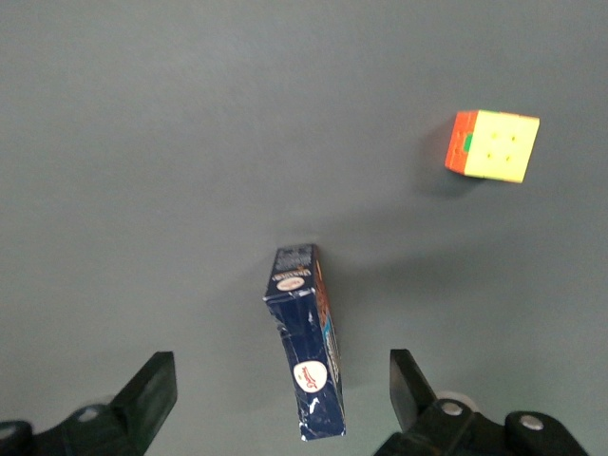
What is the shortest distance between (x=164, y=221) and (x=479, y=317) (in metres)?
0.329

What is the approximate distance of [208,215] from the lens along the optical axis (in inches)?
13.48

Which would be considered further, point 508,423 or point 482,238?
point 482,238

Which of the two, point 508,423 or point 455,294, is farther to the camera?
point 455,294

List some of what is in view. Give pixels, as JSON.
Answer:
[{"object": "small navy-blue cookie box", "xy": [306, 355]}, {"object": "multicoloured puzzle cube", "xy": [493, 145]}]

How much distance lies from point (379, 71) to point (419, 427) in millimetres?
283

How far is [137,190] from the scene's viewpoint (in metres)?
0.337

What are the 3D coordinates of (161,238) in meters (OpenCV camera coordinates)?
(-0.139, 0.006, 0.350)

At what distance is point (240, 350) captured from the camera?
38.5cm

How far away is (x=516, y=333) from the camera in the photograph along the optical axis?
15.14 inches

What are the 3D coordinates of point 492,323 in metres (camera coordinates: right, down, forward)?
(0.193, 0.094, 0.381)

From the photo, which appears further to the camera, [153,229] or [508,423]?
[153,229]

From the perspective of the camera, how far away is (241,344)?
1.256ft

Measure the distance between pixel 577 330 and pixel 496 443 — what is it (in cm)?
37.1

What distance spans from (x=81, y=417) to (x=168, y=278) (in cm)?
27.0

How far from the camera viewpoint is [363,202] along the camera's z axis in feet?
1.116

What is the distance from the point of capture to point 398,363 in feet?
0.439

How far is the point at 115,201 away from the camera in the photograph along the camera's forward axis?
13.39 inches
